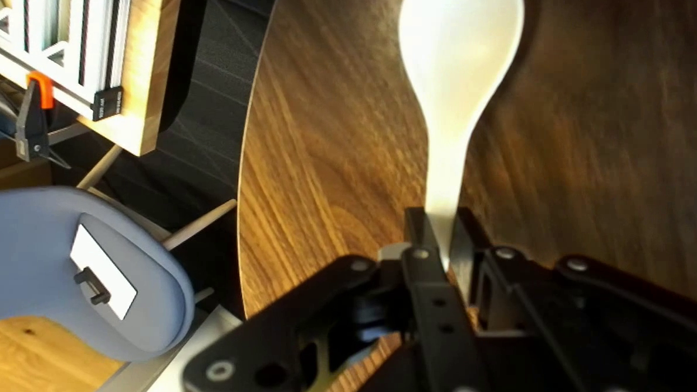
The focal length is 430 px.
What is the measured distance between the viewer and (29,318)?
69.56 inches

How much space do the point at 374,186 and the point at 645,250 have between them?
4.52 inches

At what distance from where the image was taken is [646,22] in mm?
138

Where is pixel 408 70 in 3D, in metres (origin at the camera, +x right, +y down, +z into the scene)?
(0.023, -0.047, 0.160)

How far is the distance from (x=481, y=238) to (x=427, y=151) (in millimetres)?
55

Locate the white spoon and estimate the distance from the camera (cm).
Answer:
(461, 44), 15.2 cm

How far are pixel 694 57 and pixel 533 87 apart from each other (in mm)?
49

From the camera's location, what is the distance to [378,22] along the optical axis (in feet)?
0.554

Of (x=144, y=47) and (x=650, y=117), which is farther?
(x=144, y=47)

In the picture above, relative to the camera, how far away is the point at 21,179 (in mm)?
1844

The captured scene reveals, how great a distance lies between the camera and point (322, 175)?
209mm

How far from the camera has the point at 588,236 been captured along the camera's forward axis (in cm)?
17.6

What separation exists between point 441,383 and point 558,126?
12.5cm

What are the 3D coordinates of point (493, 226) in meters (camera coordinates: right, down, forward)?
(0.064, 0.013, 0.189)

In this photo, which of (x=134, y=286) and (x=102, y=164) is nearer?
(x=134, y=286)

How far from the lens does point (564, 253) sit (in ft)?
0.598

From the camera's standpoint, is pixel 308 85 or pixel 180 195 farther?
pixel 180 195

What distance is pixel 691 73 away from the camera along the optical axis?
140 mm
